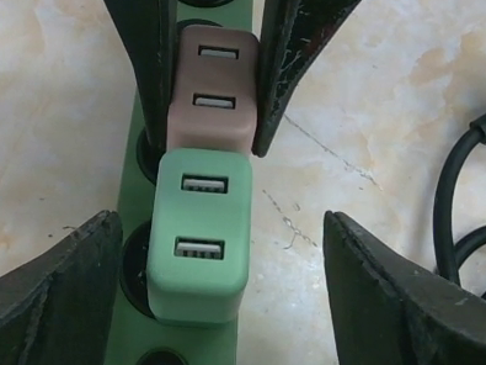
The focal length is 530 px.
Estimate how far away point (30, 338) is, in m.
0.076
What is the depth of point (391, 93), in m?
0.253
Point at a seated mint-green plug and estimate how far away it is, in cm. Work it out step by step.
Pixel: (198, 231)
Edges: (194, 324), (205, 149)
Size in the image = sqrt((205 - 194)**2 + (324 - 149)**2) = 175 px
True size ~ 4.7 cm
Distance from the camera = focal length * true size / size in the image = 530 * 4.7 / 175 = 14.2 cm
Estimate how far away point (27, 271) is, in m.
0.100
